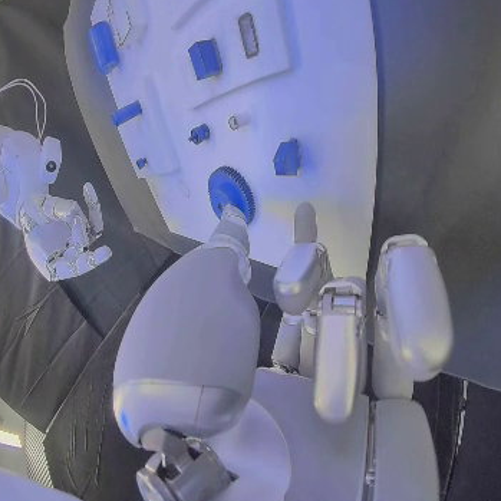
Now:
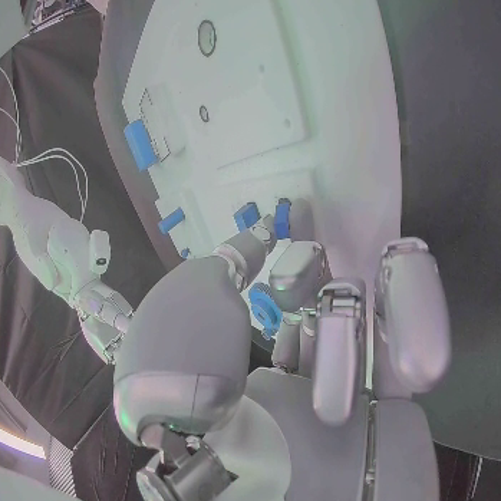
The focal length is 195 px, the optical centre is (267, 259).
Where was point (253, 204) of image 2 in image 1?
[211, 39]
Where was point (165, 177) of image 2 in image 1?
[126, 77]
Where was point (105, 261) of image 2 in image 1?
[55, 167]
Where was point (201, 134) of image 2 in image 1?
out of view
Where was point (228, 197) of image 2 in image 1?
[187, 54]
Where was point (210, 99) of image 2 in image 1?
out of view
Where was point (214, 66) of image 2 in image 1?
out of view
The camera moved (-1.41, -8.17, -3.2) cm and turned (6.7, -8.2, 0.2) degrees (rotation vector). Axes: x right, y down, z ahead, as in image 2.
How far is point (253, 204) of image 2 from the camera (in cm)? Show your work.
Same point in image 1: (211, 39)
Lens distortion: too large to triangulate
Depth by eye: about 15.8 cm
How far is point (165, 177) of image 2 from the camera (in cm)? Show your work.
Same point in image 1: (126, 77)
Lens distortion: too large to triangulate
Depth by eye: about 27.3 cm
